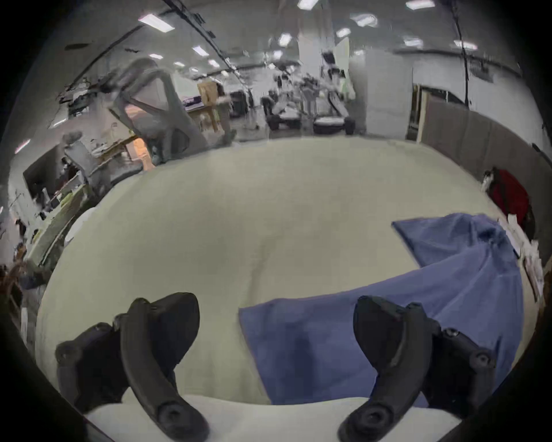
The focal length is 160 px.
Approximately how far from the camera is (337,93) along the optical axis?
1.973 m

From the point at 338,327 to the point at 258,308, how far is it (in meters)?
0.080

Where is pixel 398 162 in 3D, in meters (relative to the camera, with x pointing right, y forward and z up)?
(0.375, 0.391, 0.180)

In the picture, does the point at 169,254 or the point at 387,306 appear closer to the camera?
the point at 387,306

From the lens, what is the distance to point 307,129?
2.734 m

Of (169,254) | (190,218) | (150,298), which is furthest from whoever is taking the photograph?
(190,218)

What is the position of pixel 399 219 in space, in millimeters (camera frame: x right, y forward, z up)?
(203, 222, 3)

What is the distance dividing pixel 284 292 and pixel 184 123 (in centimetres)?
84.3

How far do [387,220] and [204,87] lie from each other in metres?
1.750

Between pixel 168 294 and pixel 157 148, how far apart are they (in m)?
0.816

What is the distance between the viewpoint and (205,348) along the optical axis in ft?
0.388

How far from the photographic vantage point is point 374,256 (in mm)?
180

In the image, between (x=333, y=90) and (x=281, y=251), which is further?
(x=333, y=90)

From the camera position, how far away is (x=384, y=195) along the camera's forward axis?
0.896ft

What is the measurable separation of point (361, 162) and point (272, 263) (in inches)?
14.64

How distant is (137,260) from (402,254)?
1.342ft

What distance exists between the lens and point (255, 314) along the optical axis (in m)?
0.145

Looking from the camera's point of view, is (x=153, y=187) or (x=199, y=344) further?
(x=153, y=187)

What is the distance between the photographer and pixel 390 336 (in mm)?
51

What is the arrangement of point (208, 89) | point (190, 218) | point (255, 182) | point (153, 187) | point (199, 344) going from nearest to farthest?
point (199, 344), point (190, 218), point (255, 182), point (153, 187), point (208, 89)

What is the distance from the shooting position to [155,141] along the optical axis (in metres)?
0.625

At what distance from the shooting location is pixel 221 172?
423mm

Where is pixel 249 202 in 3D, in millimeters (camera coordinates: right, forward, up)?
(-49, 293, 34)
